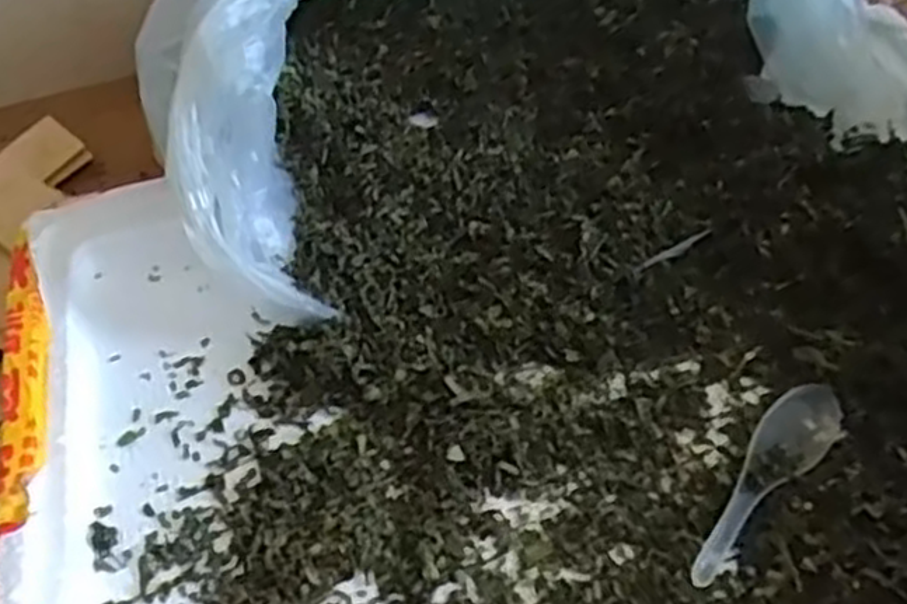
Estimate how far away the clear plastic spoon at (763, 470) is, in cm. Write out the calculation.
Opposite edges: (839, 401), (690, 574)
Physical size across the view ≈ 10.9 cm
Size in pixels = sqrt((839 - 690)^2 + (574 - 401)^2) = 228 px
Focal length ≈ 980 px
Depth = focal length * physical size / size in pixels = 980 * 10.9 / 228 = 46.9 cm
